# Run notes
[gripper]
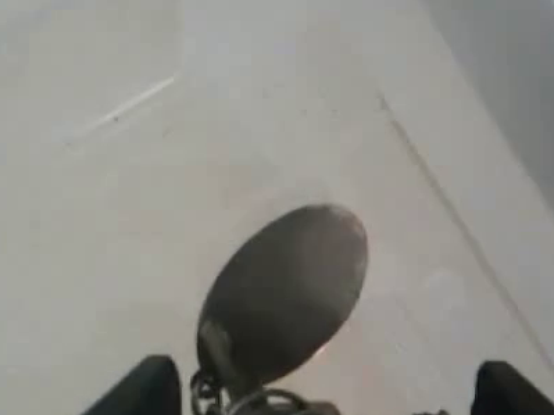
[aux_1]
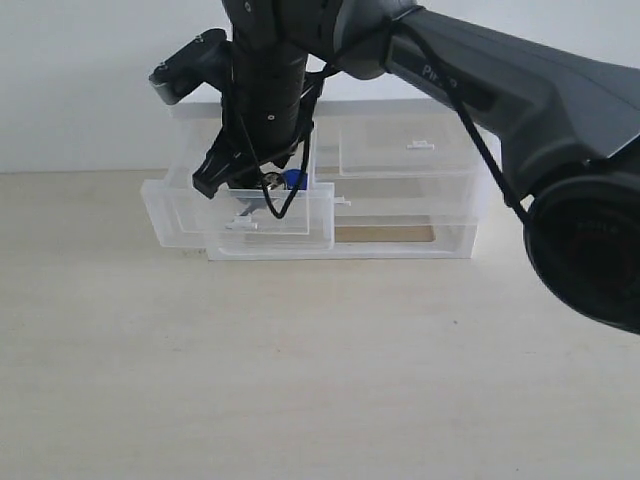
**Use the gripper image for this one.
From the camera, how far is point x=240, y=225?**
Close to 0.287 m.

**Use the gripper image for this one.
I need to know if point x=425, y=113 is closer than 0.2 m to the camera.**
no

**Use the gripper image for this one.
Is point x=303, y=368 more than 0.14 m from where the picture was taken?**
yes

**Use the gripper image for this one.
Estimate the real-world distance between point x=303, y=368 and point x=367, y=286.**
~0.044 m

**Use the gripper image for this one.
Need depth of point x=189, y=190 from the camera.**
Roughly 0.285 m from the viewpoint.

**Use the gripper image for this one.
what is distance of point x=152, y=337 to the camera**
Roughly 0.276 m.

